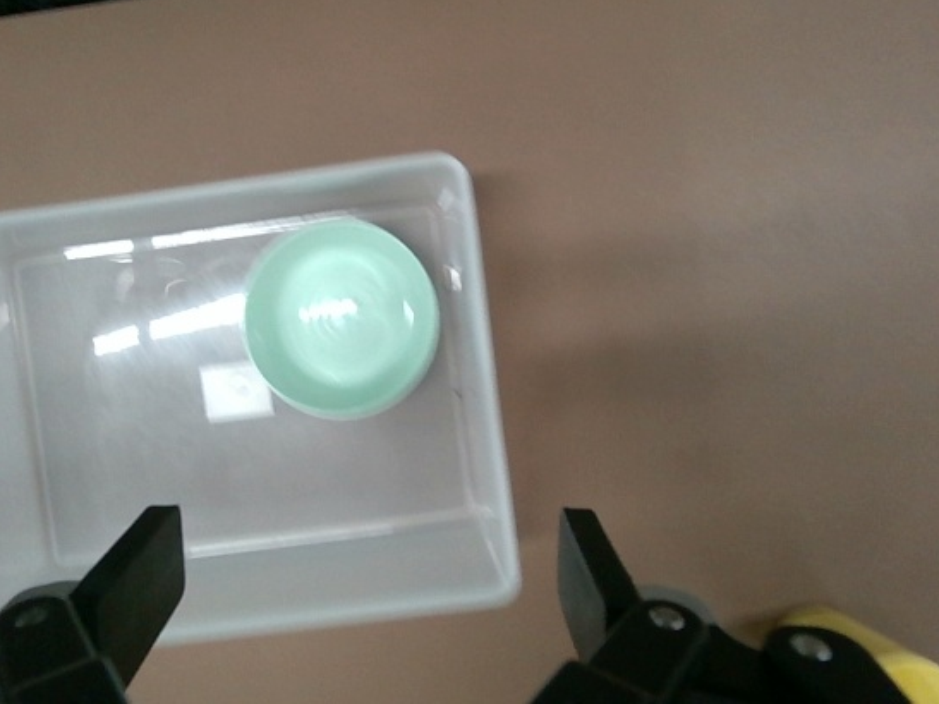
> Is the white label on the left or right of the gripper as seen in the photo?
Left, judging by the image.
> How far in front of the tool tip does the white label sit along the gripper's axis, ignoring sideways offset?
278 millimetres from the fingertips.
